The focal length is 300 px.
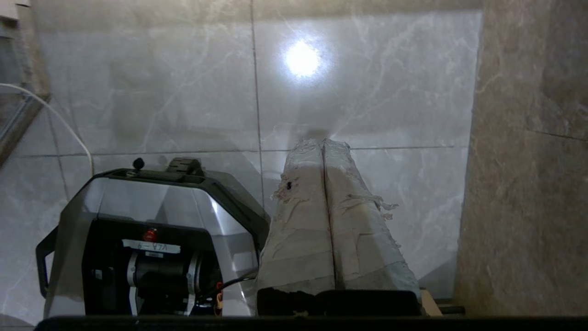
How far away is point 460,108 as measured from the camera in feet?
2.534

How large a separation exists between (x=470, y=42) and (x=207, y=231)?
772 mm

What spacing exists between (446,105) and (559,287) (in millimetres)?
454

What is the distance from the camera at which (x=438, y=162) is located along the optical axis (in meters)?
0.810

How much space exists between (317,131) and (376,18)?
0.313 metres

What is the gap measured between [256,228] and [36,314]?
865 millimetres

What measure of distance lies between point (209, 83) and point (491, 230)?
0.804 metres

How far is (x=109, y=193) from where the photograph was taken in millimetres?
602

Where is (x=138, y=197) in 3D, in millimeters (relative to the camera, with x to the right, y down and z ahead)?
(-321, 62, 602)

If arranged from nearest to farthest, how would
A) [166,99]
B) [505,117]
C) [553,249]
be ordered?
[553,249], [505,117], [166,99]

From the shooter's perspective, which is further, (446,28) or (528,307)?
(446,28)

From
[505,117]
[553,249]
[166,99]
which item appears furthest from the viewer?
[166,99]

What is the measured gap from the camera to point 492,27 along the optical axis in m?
0.681

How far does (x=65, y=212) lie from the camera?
64.2 centimetres

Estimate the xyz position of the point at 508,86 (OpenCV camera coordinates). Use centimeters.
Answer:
(45.8, -17.3, 63.8)

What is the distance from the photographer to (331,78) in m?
0.767

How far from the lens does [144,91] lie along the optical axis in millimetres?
791

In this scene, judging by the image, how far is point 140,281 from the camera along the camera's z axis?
725 mm

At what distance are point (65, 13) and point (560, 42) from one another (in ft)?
3.548

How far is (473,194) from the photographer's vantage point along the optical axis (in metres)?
0.793

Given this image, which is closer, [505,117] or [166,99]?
[505,117]

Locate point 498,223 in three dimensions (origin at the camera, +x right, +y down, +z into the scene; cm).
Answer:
(47.7, 13.4, 69.8)

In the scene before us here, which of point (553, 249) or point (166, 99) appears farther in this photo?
point (166, 99)
